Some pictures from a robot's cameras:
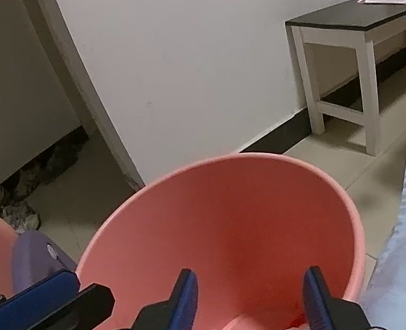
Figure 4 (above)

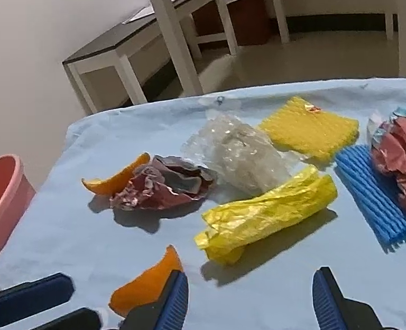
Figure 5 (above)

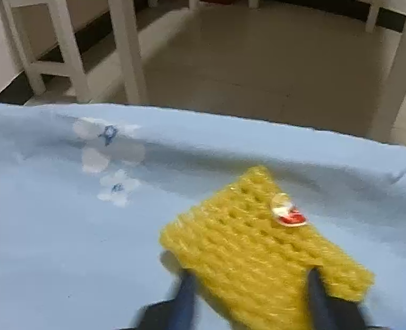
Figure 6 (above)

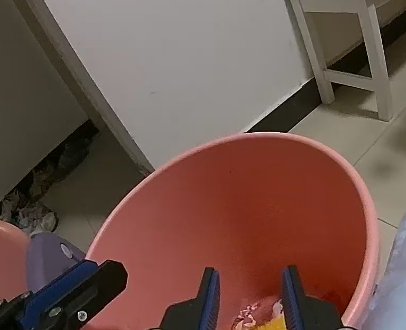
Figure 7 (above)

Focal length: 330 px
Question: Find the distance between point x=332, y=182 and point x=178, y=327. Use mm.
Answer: about 159mm

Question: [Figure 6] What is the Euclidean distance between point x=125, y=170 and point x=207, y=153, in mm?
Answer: about 43mm

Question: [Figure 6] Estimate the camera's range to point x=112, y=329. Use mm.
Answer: about 120mm

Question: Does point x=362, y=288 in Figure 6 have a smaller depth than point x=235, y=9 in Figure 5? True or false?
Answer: true

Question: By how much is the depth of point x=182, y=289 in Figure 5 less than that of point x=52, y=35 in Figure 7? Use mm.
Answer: 680mm

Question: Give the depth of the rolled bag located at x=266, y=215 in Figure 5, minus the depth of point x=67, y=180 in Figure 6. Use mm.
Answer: 26mm

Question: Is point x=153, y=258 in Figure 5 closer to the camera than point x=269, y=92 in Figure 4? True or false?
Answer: true

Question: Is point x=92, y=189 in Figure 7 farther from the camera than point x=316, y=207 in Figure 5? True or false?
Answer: true

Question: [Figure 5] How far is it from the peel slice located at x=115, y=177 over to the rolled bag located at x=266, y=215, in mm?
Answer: about 152mm

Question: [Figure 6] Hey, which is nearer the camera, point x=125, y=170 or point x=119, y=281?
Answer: point x=119, y=281

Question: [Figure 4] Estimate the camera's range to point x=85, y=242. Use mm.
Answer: about 1172mm

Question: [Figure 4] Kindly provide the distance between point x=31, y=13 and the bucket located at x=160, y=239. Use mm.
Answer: about 1778mm

